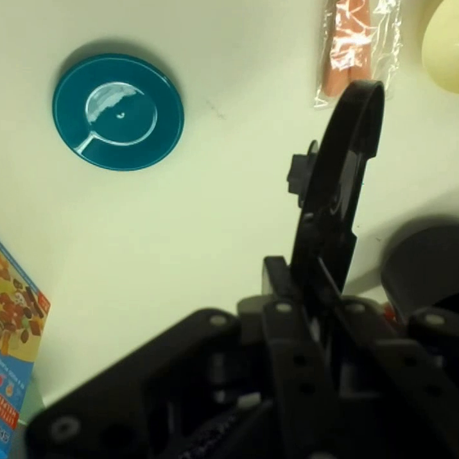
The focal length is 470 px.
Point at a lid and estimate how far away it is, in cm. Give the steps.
Position in the image: (116, 100)
Edge pixels: (52, 112), (183, 112)
Apparent span = 183 − 52 = 131 px
Physical span ≈ 9.8 cm
Distance from the camera = focal length × physical span / apparent span = 470 × 9.8 / 131 = 35.2 cm
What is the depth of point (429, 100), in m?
0.367
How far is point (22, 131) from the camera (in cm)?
37.5
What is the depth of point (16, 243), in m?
0.447
